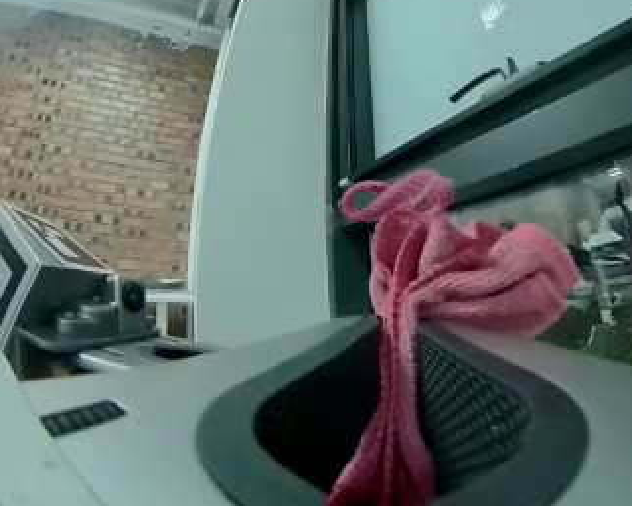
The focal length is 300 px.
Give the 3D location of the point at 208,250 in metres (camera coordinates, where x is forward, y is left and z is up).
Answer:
(0.592, 0.205, 0.001)

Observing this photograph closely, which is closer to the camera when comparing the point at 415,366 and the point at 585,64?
the point at 415,366

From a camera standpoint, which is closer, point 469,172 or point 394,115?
point 469,172

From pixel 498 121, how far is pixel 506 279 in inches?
11.24

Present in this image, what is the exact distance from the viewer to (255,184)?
631 mm

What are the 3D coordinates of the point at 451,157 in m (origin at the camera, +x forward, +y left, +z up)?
(0.350, -0.176, 0.123)

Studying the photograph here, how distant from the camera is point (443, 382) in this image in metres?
0.090

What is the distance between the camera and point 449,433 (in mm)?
88

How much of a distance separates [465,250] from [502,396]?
0.179 ft

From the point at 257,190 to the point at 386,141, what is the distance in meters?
0.294

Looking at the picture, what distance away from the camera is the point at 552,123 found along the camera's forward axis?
216 millimetres

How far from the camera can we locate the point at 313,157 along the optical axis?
0.677 metres

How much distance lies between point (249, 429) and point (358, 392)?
5.4cm

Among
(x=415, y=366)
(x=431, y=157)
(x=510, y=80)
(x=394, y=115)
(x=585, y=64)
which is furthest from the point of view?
(x=394, y=115)

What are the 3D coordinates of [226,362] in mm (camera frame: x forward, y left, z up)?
(87, 25, -30)

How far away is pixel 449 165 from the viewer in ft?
1.161

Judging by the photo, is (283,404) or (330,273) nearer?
(283,404)

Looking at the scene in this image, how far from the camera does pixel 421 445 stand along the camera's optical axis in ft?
0.348

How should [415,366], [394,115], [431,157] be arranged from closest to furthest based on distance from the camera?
[415,366] → [431,157] → [394,115]

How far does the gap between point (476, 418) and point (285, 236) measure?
0.587 metres

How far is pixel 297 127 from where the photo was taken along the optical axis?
670 mm

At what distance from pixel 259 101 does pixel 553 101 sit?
1.996 feet

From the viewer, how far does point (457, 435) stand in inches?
3.28
